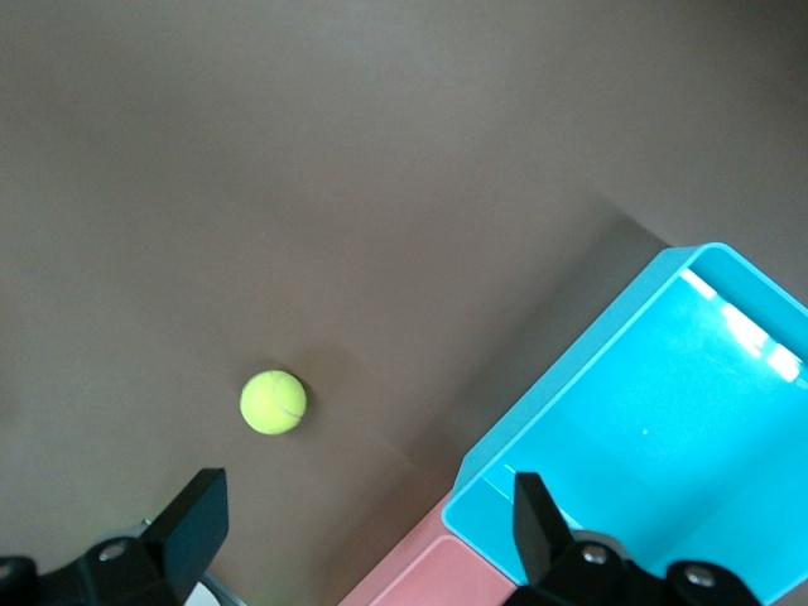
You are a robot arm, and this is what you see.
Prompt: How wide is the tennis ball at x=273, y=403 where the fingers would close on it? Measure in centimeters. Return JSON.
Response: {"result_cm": 6.9}

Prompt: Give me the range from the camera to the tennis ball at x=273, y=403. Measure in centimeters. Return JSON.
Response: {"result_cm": 49.3}

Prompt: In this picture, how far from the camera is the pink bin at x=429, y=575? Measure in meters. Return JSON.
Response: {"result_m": 0.543}

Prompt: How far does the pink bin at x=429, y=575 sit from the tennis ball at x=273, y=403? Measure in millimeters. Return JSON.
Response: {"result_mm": 263}

